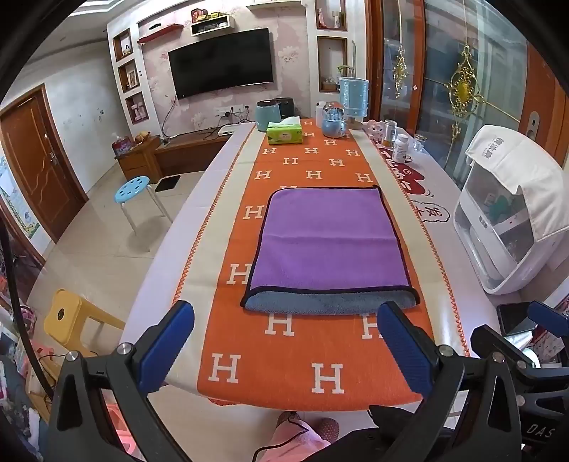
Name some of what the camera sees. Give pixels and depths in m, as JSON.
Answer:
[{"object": "orange runner", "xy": [284, 355], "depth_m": 0.289}, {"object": "blue jar", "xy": [334, 122], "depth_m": 0.769}, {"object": "green tissue box", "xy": [284, 132], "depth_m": 0.749}, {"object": "purple towel", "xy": [330, 242], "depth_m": 0.429}, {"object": "blue kettle", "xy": [267, 114], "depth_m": 0.838}]

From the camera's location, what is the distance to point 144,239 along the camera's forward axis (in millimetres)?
1598

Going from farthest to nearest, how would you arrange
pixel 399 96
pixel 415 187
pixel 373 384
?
pixel 399 96 > pixel 415 187 > pixel 373 384

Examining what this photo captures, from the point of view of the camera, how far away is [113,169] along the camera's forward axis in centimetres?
274.0

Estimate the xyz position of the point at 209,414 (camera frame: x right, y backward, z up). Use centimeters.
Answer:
(-34.1, -73.4, -81.1)

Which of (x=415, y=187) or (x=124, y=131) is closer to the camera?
(x=415, y=187)

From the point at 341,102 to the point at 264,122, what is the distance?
1.212 feet

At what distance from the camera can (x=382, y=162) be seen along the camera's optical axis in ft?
2.170

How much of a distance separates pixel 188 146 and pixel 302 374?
2.352 meters

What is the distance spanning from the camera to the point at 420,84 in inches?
26.57

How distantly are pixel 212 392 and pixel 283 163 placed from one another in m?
0.640

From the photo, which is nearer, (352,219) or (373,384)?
(373,384)

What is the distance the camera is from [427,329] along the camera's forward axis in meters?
0.286

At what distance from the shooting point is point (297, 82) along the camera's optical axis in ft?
5.979

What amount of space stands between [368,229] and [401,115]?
1130 millimetres

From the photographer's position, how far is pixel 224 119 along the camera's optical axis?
7.005 ft

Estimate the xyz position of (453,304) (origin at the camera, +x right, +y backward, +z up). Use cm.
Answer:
(32.1, -30.6, -11.9)

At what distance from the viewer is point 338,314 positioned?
32.2 centimetres
